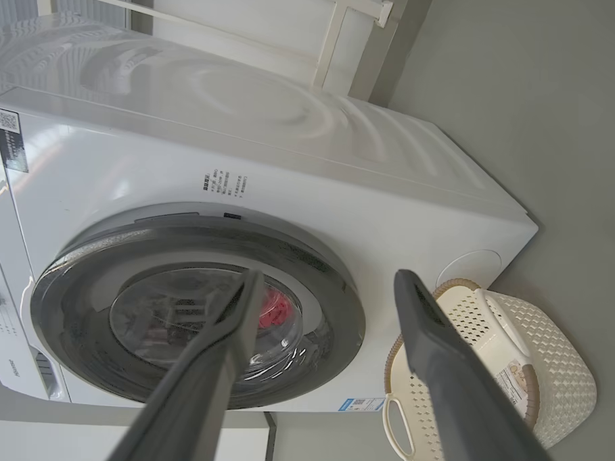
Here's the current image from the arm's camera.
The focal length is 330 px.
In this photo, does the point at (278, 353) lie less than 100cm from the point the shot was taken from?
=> Yes.
